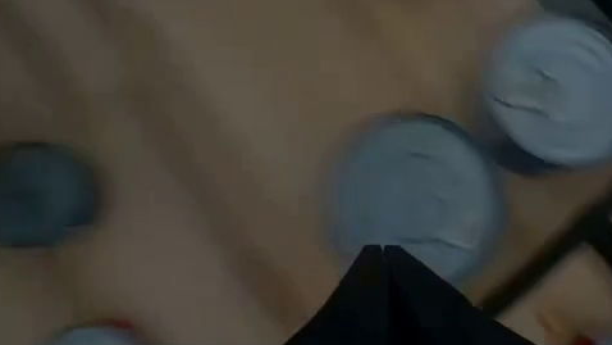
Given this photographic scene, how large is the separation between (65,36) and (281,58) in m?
0.198

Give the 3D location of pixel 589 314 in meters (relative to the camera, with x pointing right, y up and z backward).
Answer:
(0.260, -0.130, -0.353)

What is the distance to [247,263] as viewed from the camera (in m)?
0.364

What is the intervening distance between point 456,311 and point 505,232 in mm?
180

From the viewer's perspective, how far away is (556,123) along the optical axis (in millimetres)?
201

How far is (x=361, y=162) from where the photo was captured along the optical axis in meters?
0.232

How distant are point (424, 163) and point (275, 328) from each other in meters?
0.208

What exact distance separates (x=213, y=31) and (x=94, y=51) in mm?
110

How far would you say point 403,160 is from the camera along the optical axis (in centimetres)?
23.1

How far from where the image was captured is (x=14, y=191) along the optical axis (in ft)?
1.135

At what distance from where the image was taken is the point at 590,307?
13.94 inches

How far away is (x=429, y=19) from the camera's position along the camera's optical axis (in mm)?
247

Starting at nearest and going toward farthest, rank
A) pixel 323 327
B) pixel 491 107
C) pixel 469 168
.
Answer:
pixel 323 327 < pixel 491 107 < pixel 469 168

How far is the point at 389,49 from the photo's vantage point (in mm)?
243

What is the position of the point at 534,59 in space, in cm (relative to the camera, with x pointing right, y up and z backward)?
(11.9, 5.9, -20.8)

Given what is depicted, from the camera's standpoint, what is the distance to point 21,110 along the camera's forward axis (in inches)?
15.35

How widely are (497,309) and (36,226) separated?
340mm

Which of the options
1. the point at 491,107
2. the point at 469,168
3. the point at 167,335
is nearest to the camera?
the point at 491,107

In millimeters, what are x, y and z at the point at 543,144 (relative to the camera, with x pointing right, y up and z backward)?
(120, 14, -200)

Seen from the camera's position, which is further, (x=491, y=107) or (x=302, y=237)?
(x=302, y=237)

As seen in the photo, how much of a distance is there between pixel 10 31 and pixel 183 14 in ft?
0.508

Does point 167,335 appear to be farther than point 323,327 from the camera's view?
Yes

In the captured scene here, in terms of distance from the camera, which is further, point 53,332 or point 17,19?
point 17,19
